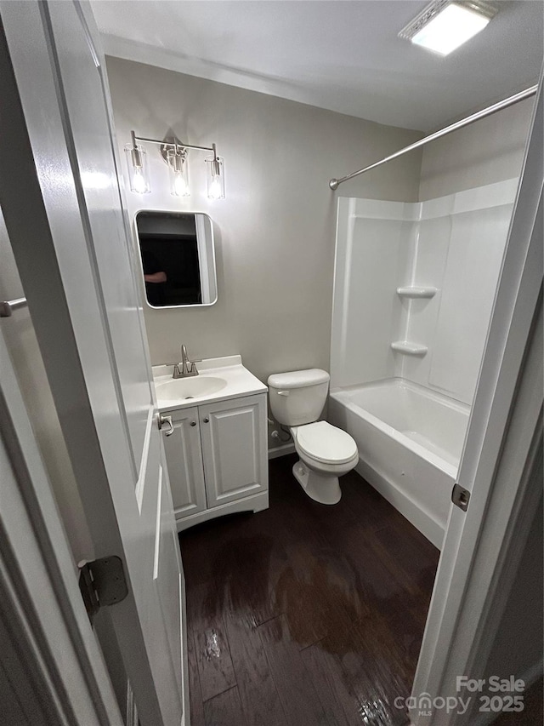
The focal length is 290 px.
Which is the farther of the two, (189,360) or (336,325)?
(336,325)

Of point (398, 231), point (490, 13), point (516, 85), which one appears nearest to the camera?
point (490, 13)

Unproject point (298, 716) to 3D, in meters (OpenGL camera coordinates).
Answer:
(0.09, -1.21, -1.00)

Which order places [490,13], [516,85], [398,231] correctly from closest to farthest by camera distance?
[490,13]
[516,85]
[398,231]

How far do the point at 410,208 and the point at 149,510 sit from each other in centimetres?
261

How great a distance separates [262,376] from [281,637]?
1.40 m

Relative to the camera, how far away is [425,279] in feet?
7.61

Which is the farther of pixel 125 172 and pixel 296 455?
pixel 296 455

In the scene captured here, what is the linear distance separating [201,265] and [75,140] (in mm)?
1388

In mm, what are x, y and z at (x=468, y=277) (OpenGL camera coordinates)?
(1359, 593, -2012)

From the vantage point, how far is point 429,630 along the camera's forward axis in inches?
34.7

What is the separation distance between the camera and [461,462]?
2.39 ft

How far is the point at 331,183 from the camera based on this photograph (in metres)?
1.96

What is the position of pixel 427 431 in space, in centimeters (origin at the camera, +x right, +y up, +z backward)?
(125, -55, -234)

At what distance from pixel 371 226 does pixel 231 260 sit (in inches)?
43.3

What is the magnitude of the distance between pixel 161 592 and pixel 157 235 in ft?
5.37

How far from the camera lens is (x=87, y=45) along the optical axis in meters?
0.58

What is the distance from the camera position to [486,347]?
2.10 feet

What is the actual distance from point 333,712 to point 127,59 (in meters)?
2.84

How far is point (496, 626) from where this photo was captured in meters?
0.74

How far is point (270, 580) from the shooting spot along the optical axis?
142 centimetres

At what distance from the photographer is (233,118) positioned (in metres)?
1.66

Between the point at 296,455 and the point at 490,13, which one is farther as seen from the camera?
the point at 296,455
